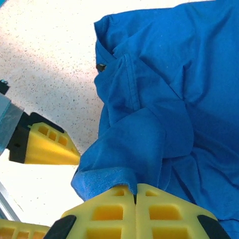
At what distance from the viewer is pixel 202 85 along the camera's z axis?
10.49 inches

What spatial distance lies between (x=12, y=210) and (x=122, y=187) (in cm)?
32.2

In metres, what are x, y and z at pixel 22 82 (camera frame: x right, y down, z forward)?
(-0.200, -0.076, 0.415)

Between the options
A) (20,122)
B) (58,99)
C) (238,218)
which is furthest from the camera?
(58,99)

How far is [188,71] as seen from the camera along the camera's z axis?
28.2cm

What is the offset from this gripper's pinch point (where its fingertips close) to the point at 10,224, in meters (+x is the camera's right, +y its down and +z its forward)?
(-0.083, 0.037, 0.046)

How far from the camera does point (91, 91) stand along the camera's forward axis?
0.350 metres

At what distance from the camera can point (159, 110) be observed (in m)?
0.250

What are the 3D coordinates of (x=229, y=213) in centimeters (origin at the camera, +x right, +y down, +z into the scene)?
(12.7, 11.0, 21.5)

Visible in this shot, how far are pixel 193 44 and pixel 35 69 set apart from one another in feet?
1.031

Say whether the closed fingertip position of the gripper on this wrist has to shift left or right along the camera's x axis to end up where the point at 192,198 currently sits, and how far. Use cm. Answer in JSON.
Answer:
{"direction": "right", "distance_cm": 8.2}

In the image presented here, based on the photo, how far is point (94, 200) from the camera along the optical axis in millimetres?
74

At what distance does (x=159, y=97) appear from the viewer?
0.912 ft

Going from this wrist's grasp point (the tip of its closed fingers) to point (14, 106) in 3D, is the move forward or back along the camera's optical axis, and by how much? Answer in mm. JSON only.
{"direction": "forward", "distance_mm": 38}

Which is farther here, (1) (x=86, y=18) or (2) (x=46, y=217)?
(1) (x=86, y=18)

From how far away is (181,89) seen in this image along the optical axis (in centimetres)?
27.7

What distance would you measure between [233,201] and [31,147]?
9.26 inches

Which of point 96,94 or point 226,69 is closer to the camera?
point 226,69

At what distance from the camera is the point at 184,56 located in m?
0.288

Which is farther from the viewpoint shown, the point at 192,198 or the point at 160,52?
the point at 160,52

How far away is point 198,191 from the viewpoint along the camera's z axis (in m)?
0.233

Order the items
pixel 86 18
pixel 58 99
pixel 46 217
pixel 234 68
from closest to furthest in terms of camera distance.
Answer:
pixel 234 68, pixel 46 217, pixel 58 99, pixel 86 18

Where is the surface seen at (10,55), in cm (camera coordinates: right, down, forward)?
(-24.7, -14.5, 45.7)

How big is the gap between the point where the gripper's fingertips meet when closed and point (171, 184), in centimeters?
16.6

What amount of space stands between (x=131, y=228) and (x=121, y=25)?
0.341 m

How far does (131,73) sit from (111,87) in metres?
0.036

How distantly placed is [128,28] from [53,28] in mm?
198
